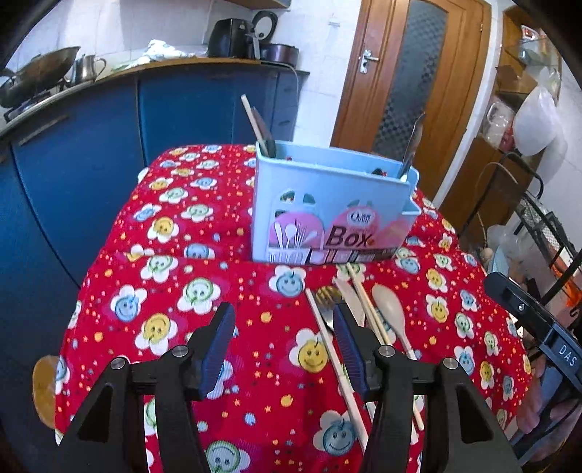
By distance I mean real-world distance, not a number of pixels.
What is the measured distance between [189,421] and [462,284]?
0.349m

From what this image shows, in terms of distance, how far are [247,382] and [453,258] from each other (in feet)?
1.087

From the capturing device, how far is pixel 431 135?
43.81 inches

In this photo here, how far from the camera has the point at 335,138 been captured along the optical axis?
141.9 centimetres

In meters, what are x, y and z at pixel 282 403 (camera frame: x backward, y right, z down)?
(-0.139, -0.002, 0.114)

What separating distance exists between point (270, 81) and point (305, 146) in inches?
41.45

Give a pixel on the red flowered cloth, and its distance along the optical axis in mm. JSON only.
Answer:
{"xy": [189, 226], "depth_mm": 257}

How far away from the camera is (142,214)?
0.818ft

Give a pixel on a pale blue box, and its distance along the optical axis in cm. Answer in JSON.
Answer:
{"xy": [333, 211], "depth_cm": 19.8}

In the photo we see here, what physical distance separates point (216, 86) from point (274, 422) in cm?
93.4

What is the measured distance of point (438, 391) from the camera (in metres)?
0.054

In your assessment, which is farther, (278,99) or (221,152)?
(278,99)

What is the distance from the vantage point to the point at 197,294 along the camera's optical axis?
0.192 meters

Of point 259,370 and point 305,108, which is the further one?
point 305,108

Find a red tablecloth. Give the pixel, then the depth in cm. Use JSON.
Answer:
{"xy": [189, 254], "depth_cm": 23.8}

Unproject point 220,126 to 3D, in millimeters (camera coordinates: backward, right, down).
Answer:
(-805, -273, -509)

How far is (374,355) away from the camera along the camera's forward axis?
0.244 ft

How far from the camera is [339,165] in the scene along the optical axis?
0.232 metres

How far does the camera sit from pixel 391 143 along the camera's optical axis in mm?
1288

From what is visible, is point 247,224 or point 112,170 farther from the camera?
point 112,170
